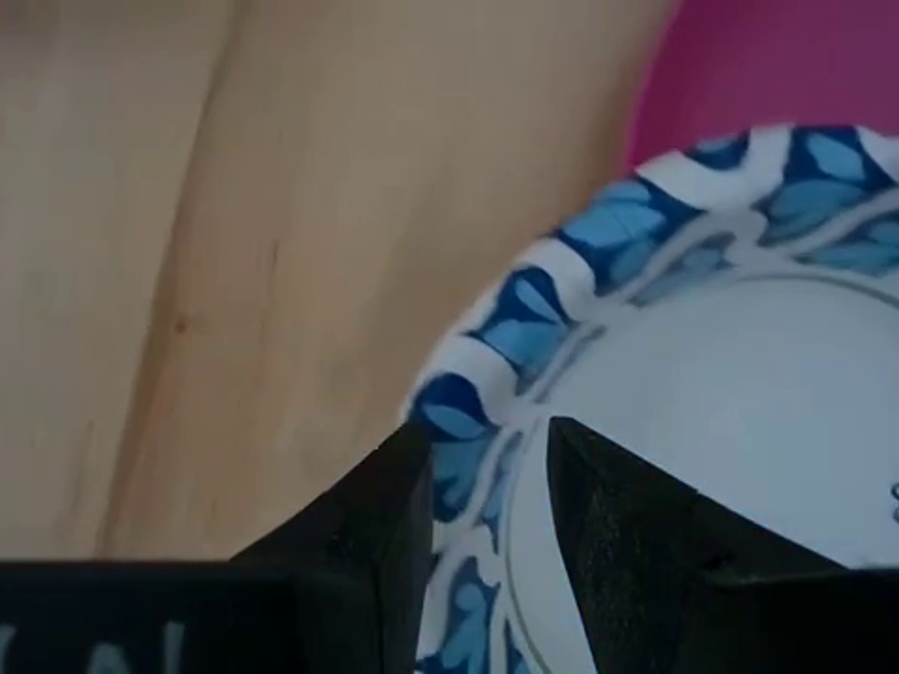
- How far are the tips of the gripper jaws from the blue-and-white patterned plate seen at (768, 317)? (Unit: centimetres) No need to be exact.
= 9
